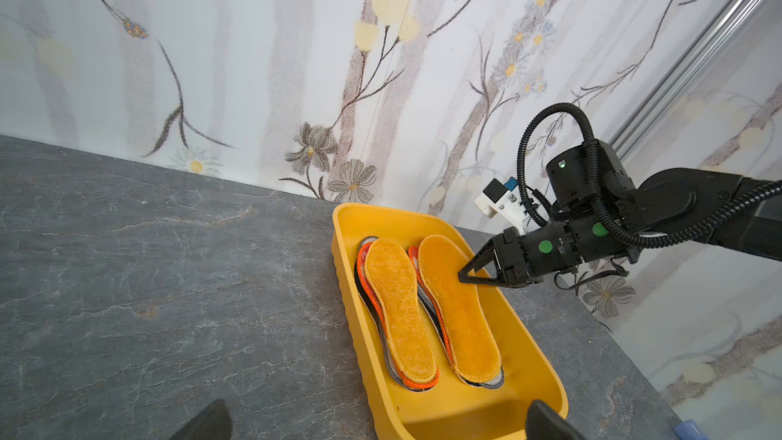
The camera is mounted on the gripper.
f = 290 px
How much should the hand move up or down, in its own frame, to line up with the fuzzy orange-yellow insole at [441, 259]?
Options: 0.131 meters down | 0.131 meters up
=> 0.131 meters down
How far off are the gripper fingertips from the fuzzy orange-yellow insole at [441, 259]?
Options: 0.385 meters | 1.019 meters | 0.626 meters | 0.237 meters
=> 0.385 meters
